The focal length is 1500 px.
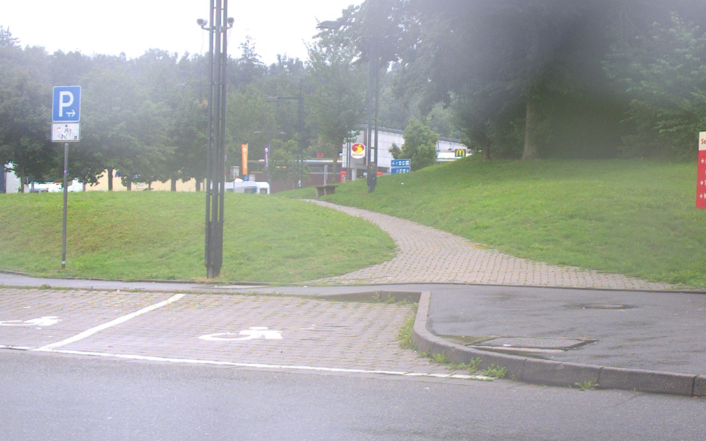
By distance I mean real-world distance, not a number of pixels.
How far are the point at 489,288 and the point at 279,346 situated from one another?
18.2 ft

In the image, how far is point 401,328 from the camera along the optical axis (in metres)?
16.0

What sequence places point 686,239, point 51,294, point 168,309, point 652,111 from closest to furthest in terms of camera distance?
point 168,309 → point 51,294 → point 686,239 → point 652,111

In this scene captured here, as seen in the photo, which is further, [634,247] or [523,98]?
[523,98]

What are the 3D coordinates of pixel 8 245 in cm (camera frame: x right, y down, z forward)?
(-672, 48, 2924)

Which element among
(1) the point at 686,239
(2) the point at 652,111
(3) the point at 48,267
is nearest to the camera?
(3) the point at 48,267

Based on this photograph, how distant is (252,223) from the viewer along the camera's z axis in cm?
2764

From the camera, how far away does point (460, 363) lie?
1279cm

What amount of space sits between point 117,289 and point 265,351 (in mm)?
7781

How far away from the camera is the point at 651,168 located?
130ft

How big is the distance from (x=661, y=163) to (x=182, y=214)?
54.2 ft

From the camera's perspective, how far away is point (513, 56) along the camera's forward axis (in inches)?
2040

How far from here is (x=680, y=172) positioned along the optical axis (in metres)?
37.6

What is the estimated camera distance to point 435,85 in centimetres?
5552

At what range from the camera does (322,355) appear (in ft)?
46.4

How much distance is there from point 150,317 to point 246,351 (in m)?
3.85

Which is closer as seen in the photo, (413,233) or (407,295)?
(407,295)

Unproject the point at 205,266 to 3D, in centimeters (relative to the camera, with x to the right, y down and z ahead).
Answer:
(-244, 76, 2499)

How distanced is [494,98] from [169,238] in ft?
81.1

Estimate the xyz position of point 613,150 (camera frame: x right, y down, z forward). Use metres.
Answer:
(8.52, -2.28, 49.21)

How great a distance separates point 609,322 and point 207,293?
7.17 m

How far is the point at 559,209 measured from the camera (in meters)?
30.4

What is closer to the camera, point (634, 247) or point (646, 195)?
point (634, 247)
